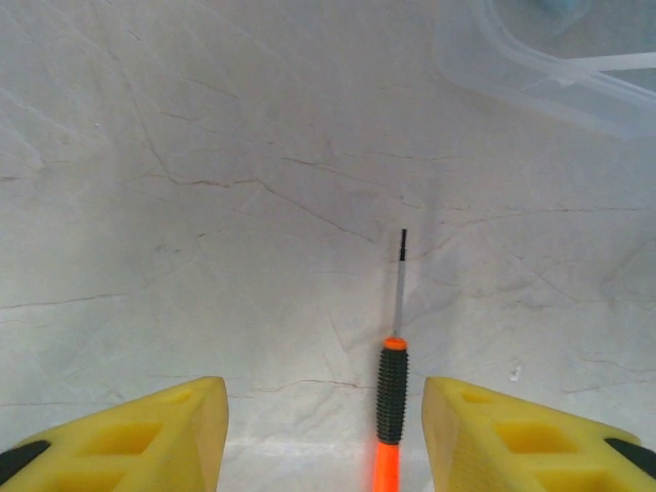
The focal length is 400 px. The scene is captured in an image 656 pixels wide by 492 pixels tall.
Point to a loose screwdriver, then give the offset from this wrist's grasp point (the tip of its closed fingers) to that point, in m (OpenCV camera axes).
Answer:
(390, 394), offset (0.029, 0.030, 0.085)

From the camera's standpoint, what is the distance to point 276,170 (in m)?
0.177

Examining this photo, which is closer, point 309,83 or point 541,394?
point 309,83

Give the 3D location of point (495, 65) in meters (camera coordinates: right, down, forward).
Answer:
(0.089, -0.094, 0.206)

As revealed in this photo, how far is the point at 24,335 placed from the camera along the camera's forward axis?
0.151 metres

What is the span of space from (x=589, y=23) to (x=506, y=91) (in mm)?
69

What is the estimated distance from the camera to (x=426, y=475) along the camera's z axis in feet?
0.635

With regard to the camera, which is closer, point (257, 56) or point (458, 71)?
point (257, 56)

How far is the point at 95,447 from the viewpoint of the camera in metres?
0.066

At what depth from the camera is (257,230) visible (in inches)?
6.86

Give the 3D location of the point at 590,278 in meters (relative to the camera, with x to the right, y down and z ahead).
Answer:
(0.149, 0.017, 0.221)

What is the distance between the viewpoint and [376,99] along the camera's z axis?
0.620 feet

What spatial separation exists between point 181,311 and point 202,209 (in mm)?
43

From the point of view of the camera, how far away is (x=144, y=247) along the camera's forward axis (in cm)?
16.2

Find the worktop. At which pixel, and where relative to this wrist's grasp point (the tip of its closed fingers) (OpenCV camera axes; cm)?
(185, 205), offset (-5.8, -5.3, 7.4)

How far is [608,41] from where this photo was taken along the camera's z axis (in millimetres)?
224

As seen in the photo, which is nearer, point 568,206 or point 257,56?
point 257,56

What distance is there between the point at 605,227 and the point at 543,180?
0.159 feet

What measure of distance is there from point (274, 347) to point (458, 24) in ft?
0.597
